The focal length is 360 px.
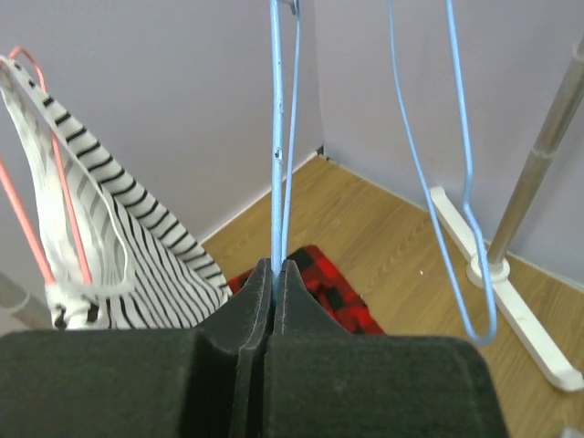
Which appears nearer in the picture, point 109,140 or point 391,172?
point 109,140

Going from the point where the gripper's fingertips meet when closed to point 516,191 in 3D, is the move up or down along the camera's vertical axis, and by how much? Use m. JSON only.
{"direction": "up", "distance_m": 0.058}

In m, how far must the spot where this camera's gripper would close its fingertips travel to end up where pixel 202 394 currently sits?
0.11

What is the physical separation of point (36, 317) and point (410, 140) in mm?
598

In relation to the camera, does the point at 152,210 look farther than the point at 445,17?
No

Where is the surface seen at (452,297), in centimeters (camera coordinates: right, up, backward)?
(24.6, -11.6, -55.5)

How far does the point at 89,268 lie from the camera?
0.812 ft

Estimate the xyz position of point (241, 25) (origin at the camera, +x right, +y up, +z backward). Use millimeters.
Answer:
(-81, 302, -540)

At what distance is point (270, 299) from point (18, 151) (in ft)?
1.50

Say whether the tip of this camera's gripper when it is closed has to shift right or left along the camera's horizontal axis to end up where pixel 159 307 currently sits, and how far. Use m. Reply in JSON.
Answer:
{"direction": "left", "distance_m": 0.110}

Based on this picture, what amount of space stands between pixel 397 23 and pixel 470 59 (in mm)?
123

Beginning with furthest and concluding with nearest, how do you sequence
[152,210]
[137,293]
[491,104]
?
[491,104]
[152,210]
[137,293]

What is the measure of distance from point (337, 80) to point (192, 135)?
30.3 cm

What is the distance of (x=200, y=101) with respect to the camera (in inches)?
21.87

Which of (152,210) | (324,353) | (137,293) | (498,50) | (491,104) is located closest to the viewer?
(324,353)

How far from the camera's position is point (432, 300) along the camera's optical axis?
0.56m

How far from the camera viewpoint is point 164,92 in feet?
1.67

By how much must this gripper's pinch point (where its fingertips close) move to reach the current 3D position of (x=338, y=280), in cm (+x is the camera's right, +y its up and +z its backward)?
(7.6, -7.3, -42.3)

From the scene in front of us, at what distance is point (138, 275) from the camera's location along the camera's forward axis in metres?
0.31

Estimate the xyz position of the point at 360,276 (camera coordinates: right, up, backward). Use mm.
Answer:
(111, -90, -599)

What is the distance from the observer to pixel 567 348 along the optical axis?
488 millimetres

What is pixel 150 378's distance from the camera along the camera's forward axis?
0.102 feet

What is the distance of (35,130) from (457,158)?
587 millimetres

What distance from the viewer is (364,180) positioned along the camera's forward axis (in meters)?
0.74

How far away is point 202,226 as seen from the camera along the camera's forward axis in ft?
2.25

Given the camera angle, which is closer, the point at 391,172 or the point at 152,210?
the point at 152,210

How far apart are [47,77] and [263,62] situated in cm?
32.2
